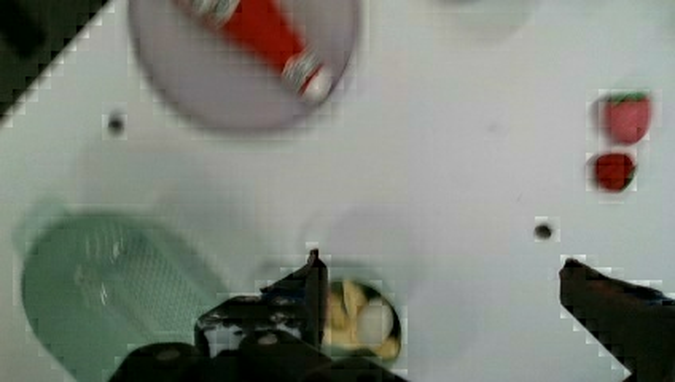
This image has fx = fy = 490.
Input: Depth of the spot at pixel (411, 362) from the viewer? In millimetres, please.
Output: Roughly 548 mm from the viewpoint.
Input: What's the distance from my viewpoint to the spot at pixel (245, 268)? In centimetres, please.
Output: About 54.4 cm from the camera.
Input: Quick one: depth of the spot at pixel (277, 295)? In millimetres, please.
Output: The depth is 128 mm.
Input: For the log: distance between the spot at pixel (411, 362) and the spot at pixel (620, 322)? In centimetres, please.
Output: Somewhere around 44.3 cm.
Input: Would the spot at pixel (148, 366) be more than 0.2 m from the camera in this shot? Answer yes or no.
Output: No.
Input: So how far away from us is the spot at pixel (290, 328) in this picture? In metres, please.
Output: Approximately 0.109 m.
